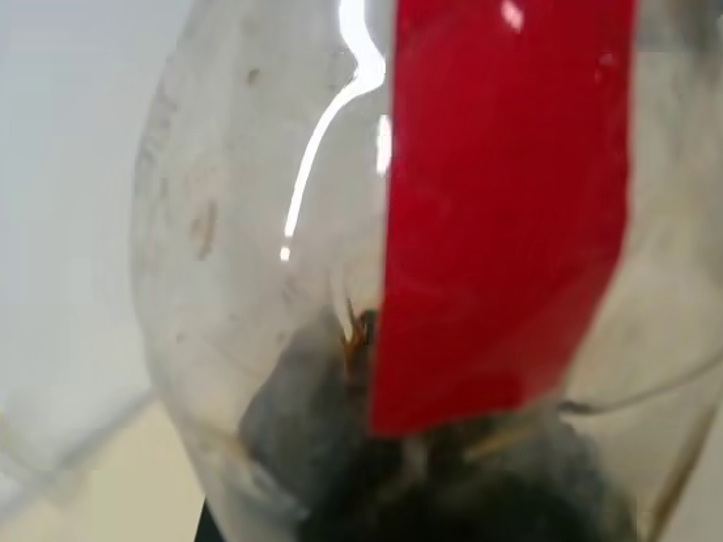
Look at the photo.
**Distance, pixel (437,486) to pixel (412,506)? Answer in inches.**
0.2

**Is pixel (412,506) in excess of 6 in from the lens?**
No

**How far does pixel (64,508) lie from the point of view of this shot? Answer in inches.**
16.5

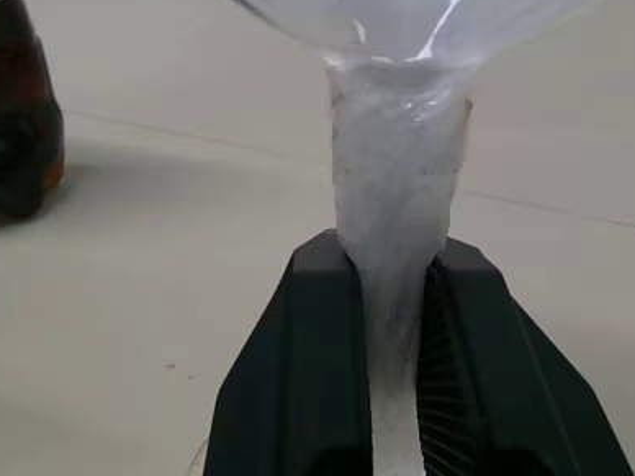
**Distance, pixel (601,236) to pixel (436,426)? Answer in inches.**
7.1

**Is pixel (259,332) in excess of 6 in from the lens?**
No

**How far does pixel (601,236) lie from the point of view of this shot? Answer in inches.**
9.2

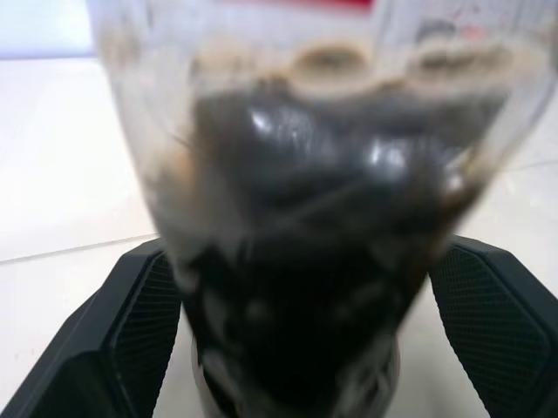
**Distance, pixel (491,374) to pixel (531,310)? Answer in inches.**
0.7

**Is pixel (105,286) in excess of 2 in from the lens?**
Yes

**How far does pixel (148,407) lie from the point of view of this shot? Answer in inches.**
2.7

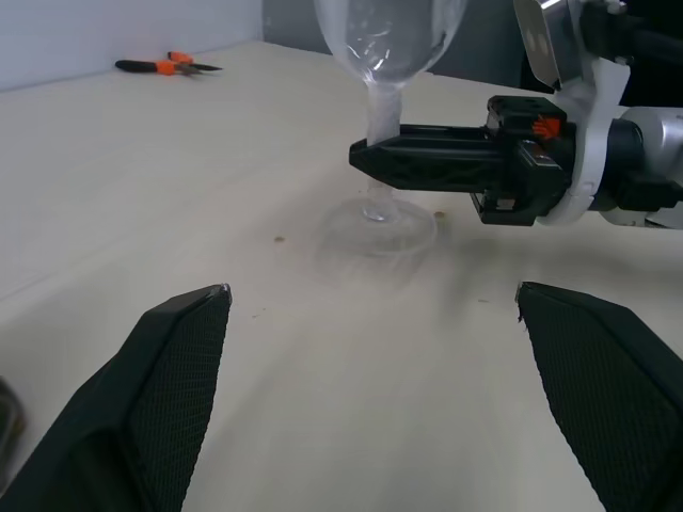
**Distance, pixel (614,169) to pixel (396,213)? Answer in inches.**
5.5

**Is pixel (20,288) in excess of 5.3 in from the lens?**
Yes

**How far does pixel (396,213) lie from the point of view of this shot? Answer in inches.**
12.0

